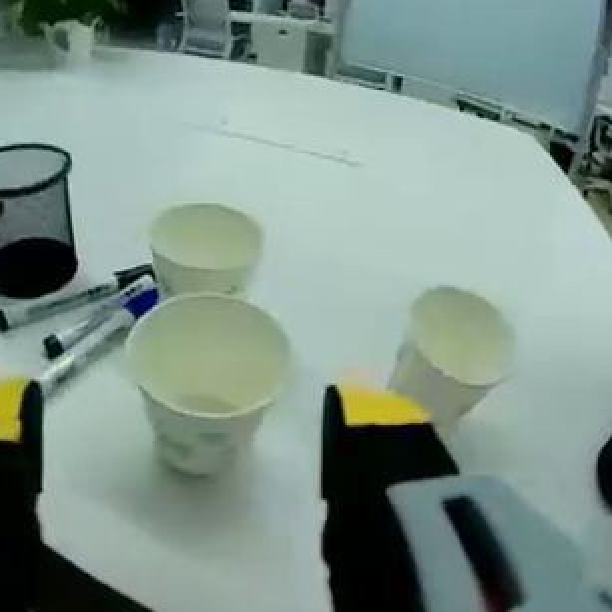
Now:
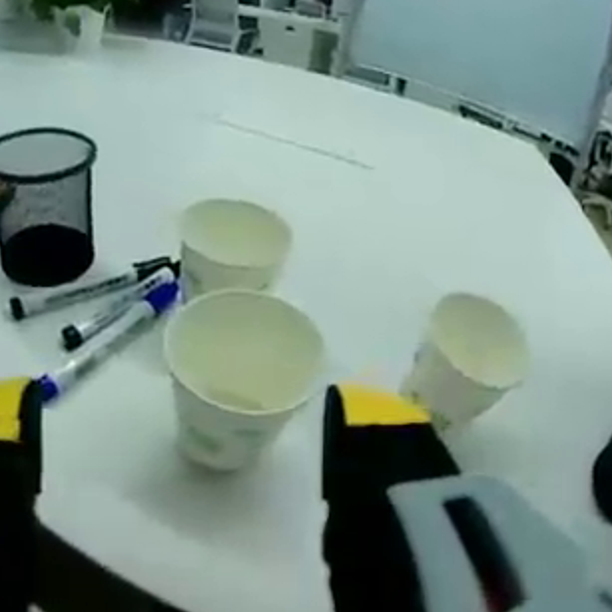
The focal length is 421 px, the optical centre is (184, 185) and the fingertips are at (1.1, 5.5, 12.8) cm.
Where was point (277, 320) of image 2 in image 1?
[243, 323]
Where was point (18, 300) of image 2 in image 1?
[2, 312]
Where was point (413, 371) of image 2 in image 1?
[396, 370]
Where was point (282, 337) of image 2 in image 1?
[248, 340]
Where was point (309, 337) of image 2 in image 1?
[276, 339]
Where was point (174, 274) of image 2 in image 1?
[154, 281]
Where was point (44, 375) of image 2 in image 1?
[35, 380]
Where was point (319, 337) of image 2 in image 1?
[286, 339]
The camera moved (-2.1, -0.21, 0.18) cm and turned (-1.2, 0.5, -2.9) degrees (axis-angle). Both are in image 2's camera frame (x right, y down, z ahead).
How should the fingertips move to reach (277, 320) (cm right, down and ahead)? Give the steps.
In image 1: (243, 323)
Lens distortion: small
Corrected for the turn = (243, 323) rotated by (1.2, -0.5, 2.9) degrees = (232, 316)
Disparity in x = 232 − 277 = -45 px
Pixels from centre = 232 − 184 = 48 px
Depth = (focal length × move right − pixels from centre × move ahead) / disparity = (421 × (-2.1) − 48 × 0.18) / (-45) = (-884.1 − 8.64) / (-45) = -892.74 / (-45) = 19.8 cm
Right of the camera ≈ 4.6 cm
Down from the camera ≈ 6.7 cm
Offset = (right, down, depth) − fingertips = (4.6, 6.7, 19.8) − (1.1, 5.5, 12.8) = (3.5, 1.2, 7.0) cm
Would the fingertips close on that exact spot? no
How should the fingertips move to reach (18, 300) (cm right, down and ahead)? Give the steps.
In image 1: (2, 312)
Lens distortion: too large to triangulate
Estimated depth ≈ 27.2 cm
Right of the camera ≈ -11.7 cm
Down from the camera ≈ 8.0 cm
Offset = (right, down, depth) − fingertips = (-11.7, 8.0, 27.2) − (1.1, 5.5, 12.8) = (-12.8, 2.5, 14.4) cm
Would the fingertips close on that exact spot? no
